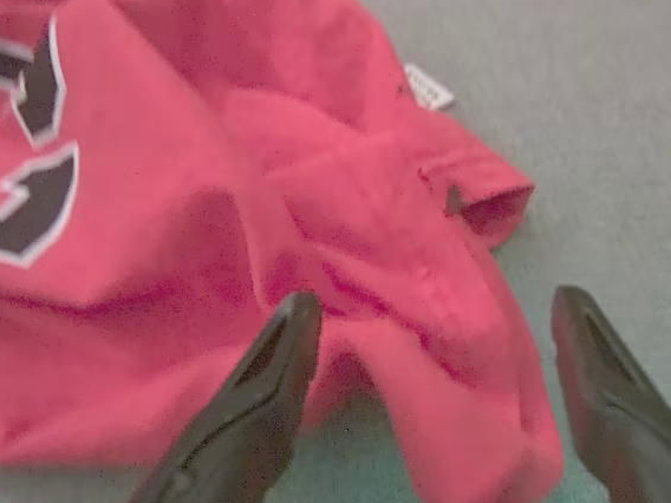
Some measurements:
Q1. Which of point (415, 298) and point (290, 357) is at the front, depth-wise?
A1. point (290, 357)

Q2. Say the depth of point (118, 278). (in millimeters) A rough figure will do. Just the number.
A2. 151

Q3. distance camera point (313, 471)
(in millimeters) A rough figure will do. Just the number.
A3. 152

